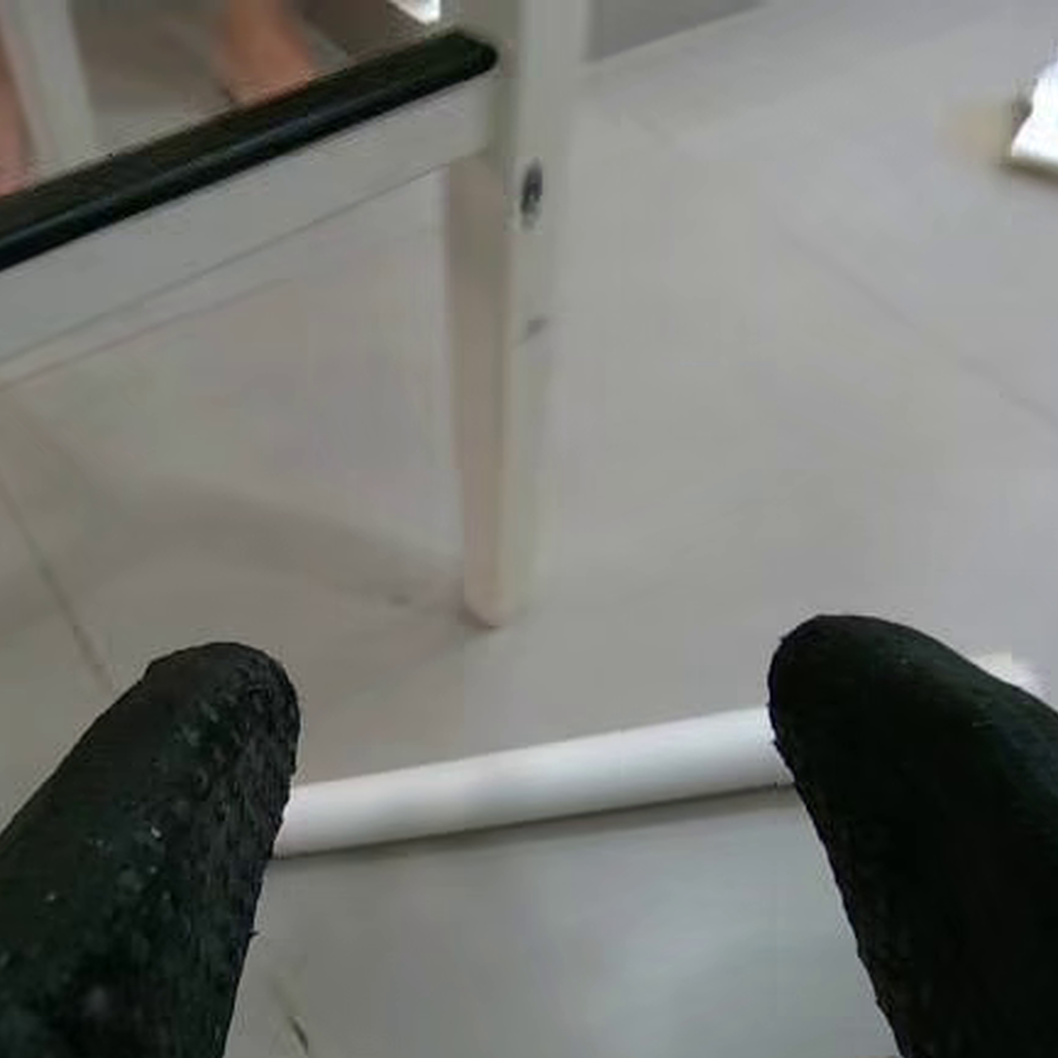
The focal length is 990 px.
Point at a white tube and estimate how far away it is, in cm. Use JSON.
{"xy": [704, 756], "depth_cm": 46.6}
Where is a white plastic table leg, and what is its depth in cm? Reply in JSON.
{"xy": [50, 72], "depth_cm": 63.2}
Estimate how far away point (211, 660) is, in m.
0.092
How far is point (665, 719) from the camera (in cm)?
50.8
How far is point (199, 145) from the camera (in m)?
0.279
